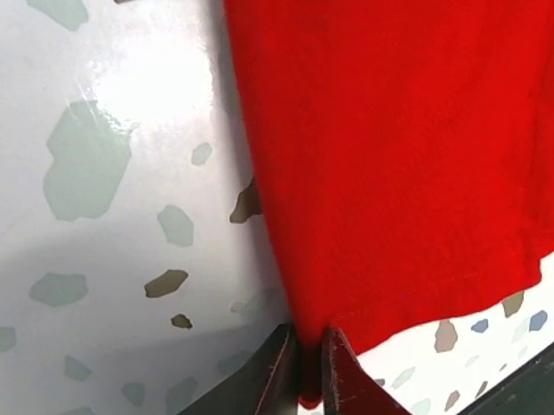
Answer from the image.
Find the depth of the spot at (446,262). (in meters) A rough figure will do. 0.16 meters.
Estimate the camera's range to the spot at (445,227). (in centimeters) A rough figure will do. 16 centimeters.
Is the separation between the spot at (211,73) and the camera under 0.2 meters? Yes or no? Yes.
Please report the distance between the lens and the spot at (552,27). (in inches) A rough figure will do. 6 inches.
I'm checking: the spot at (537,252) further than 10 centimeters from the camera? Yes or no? Yes.
